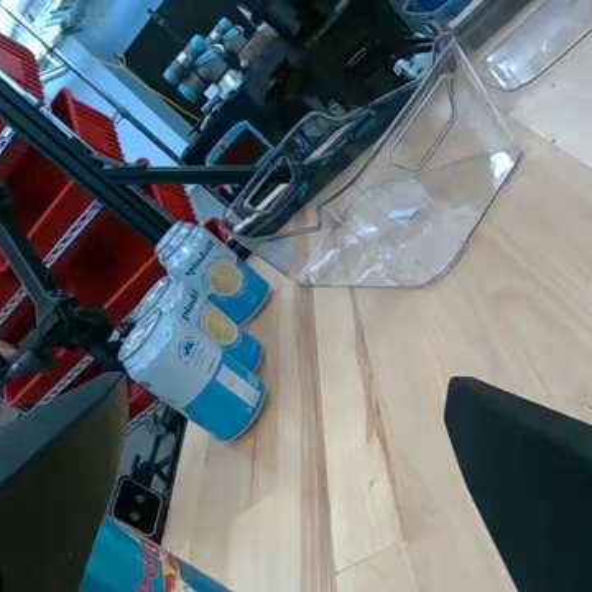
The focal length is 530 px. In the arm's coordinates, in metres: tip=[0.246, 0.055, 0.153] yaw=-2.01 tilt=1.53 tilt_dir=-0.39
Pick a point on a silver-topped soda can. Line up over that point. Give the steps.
Silver-topped soda can: at (176, 362)
Spot straight below the gripper: right of the picture
Gap right in the picture ≈ -0.161 m
Gap up in the picture ≈ 0.275 m
Picture right, in the arm's axes = (cos(yaw), sin(yaw)) = (cos(-2.01), sin(-2.01)) = (-0.425, -0.905)
Picture up, in the arm's axes = (-sin(yaw), cos(yaw)) = (0.905, -0.425)
Move = gap right × picture right + gap up × picture up = -0.161 × (-0.425, -0.905) + 0.275 × (0.905, -0.425) = (0.317, 0.029) m
Goal = tip + move = (0.246, 0.055) + (0.317, 0.029) = (0.563, 0.084) m
Distance to move = √(0.317² + 0.029²) = 0.318 m
Lined up already (within 0.02 m)? 0.318 ≥ 0.02, so no
